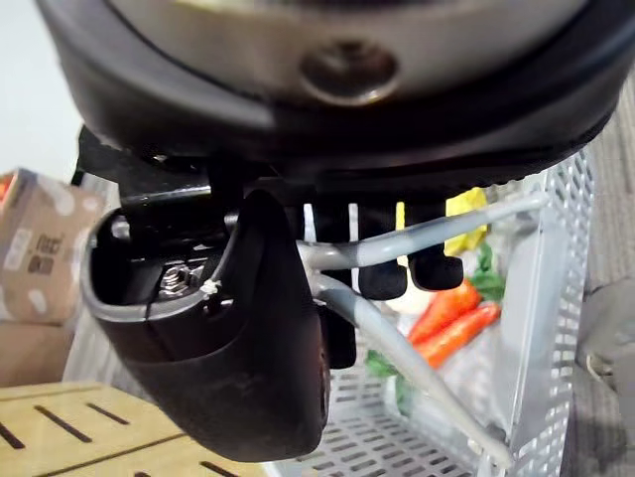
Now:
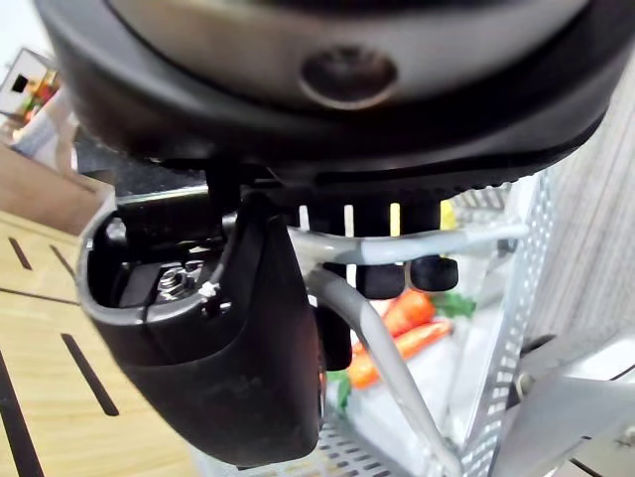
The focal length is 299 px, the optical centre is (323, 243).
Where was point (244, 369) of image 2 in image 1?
on the gripper
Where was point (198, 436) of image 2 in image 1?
on the gripper
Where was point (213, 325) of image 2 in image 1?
on the gripper
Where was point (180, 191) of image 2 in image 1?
moved
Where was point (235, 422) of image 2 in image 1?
on the gripper
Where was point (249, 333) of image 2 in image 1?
on the gripper
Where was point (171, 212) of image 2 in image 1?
on the gripper
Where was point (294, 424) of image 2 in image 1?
on the gripper
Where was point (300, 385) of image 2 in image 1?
on the gripper
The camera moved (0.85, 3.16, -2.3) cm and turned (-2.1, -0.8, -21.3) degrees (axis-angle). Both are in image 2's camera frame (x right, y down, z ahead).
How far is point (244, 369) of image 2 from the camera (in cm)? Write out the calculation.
In image 1: it moves with the camera, so can't triangulate
Estimated depth ≈ 5.6 cm
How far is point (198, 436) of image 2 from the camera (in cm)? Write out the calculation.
In image 1: it moves with the camera, so can't triangulate
Estimated depth ≈ 6.6 cm
